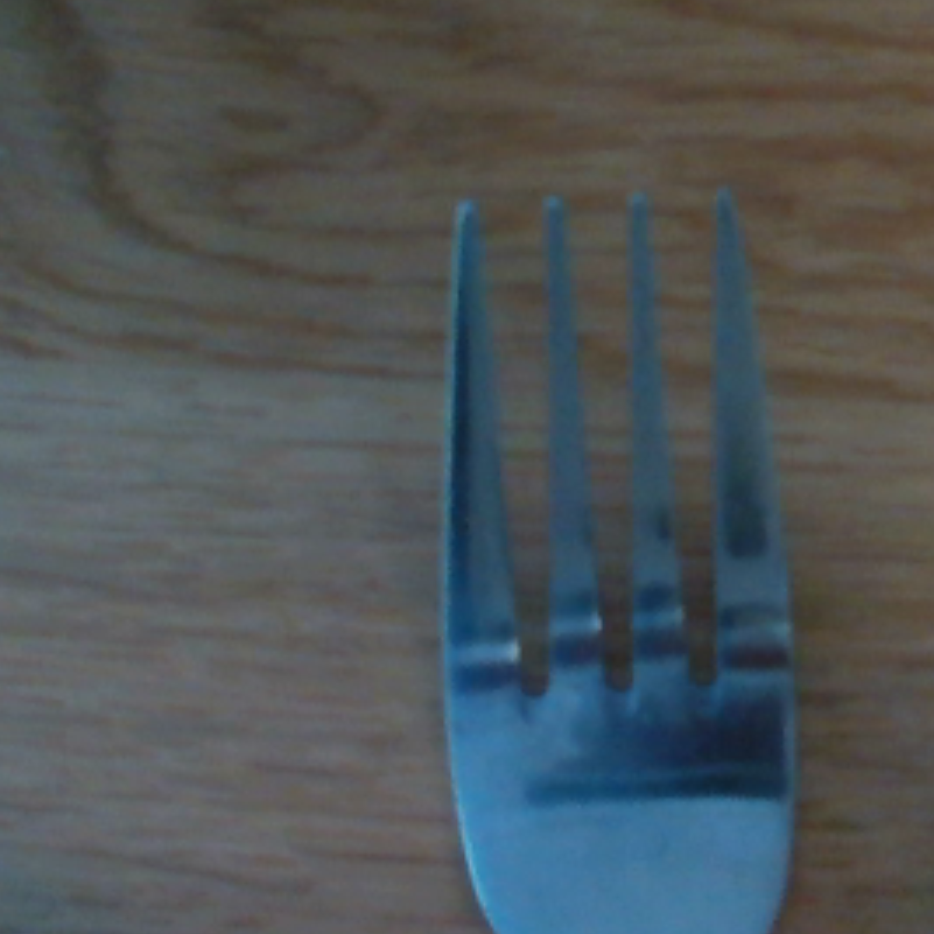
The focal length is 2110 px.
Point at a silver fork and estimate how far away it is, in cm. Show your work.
Location: (624, 813)
Opposite edges: (449, 683), (792, 669)
Span in pixels = √((792 - 449)² + (683 - 669)²) = 343 px
True span ≈ 2.7 cm
Distance from the camera = focal length × true span / span in pixels = 2110 × 2.7 / 343 = 16.6 cm
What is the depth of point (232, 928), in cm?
16.5
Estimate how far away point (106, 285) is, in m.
0.18
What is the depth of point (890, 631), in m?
0.17
